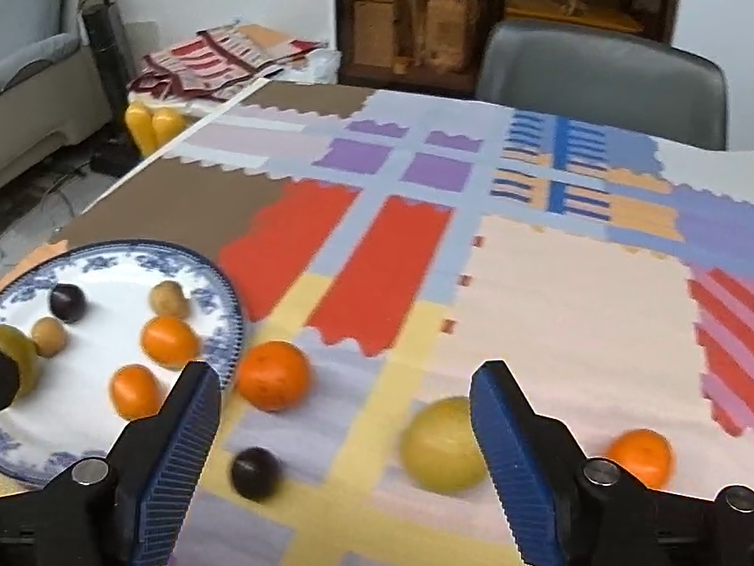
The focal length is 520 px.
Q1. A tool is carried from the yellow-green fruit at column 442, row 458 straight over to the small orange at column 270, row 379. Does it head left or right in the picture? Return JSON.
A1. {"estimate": "left"}

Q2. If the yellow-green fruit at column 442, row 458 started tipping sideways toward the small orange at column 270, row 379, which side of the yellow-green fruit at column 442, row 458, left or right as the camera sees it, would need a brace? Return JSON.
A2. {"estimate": "left"}

